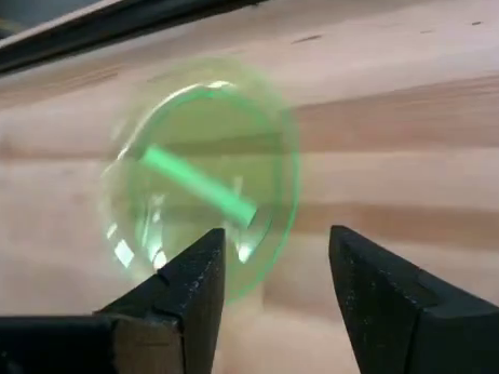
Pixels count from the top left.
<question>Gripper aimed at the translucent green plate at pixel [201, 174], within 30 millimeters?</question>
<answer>No</answer>
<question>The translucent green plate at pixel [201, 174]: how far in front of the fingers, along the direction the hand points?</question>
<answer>12.0 centimeters in the pointing direction.</answer>
